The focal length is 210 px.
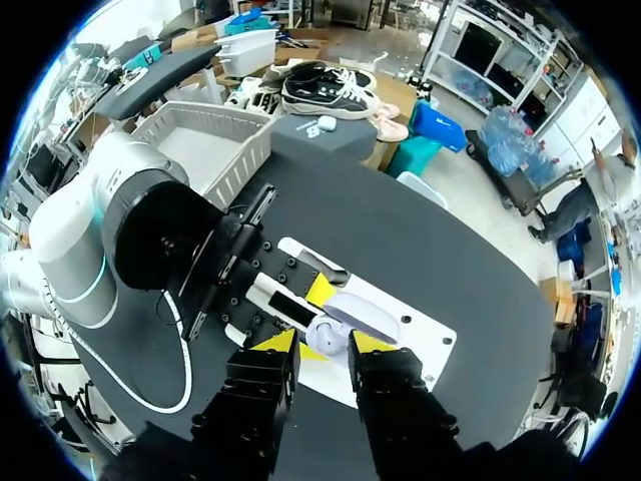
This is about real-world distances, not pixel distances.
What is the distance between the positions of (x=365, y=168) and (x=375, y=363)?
33.3 cm

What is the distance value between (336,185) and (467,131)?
184.1cm

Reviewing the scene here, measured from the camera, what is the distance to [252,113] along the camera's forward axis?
0.906ft

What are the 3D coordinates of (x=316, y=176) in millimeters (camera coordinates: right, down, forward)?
(-13, -123, 333)

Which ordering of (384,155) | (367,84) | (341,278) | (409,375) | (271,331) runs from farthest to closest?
(384,155) > (367,84) > (341,278) > (271,331) > (409,375)

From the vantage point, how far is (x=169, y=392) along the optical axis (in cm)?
20.8

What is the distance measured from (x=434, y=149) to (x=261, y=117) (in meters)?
1.091

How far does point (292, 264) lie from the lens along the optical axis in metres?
0.133

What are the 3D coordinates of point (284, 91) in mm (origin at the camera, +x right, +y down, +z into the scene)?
(-114, -455, 467)

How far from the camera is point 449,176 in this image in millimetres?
1339

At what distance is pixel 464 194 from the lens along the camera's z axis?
129.9 centimetres

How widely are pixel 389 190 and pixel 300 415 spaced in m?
0.371

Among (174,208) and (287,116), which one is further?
(287,116)

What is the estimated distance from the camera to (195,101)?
1238 millimetres

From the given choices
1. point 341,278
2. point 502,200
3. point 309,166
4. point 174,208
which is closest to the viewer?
point 174,208

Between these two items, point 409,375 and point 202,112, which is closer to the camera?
point 409,375

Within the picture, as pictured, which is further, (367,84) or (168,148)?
(367,84)

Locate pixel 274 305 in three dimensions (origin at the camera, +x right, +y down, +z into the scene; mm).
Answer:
(-58, 63, 237)

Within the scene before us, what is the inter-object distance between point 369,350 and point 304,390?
0.208m

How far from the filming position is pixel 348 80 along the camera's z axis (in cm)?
48.8

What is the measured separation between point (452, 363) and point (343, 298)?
0.916 ft

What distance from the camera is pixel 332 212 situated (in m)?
0.314

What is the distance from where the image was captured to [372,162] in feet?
2.607
